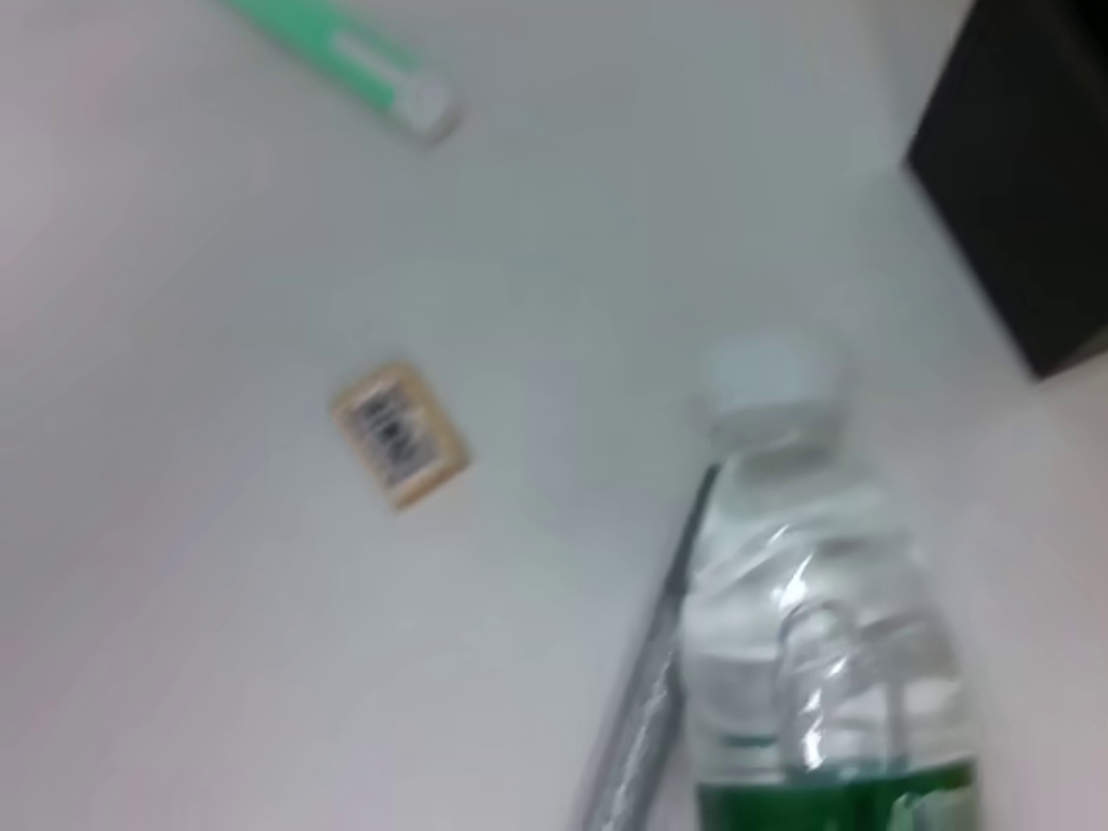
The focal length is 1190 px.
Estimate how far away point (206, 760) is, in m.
0.291
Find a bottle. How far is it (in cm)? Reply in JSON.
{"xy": [828, 721], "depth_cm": 28.6}
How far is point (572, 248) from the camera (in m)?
0.325
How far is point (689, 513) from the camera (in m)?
0.304
